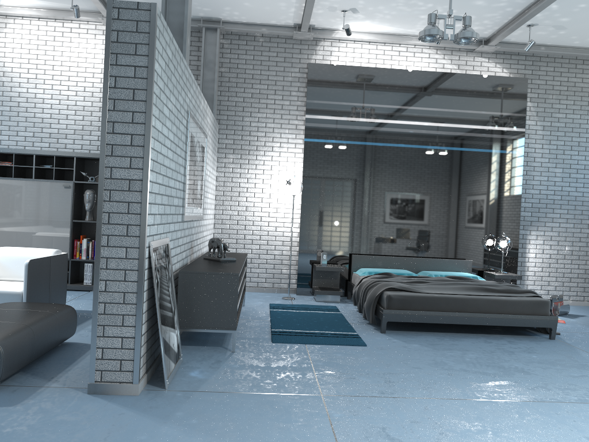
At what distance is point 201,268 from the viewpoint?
4581 millimetres

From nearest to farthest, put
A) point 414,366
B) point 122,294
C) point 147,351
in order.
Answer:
point 122,294, point 147,351, point 414,366

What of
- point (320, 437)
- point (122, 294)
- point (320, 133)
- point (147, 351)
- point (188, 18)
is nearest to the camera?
point (320, 437)

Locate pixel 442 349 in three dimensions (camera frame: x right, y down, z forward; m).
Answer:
(1.40, 1.22, 4.84)

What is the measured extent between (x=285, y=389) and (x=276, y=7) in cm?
528

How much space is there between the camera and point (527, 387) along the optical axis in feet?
12.6

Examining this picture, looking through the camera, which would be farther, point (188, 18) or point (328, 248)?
point (328, 248)

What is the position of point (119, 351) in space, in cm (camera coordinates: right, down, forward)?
(-111, 83, 325)

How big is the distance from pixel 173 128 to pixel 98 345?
1.76 metres

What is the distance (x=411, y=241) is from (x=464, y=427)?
4.91m

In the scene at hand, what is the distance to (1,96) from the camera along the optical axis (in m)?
7.54

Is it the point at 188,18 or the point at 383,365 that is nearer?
the point at 383,365

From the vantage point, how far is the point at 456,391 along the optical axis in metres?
3.66

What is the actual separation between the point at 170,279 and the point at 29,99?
5.20 metres

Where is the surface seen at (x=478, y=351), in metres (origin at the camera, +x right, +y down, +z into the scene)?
(1.74, 1.24, 4.83)

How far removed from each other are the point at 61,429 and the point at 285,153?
562cm

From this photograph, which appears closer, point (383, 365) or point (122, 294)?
point (122, 294)

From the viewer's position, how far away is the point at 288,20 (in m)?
7.34

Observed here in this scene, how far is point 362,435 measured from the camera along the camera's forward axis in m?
2.83

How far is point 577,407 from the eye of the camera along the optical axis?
3448mm

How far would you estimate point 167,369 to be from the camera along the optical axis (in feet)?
11.4

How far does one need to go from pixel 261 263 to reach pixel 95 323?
182 inches

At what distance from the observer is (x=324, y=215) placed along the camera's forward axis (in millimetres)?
7693
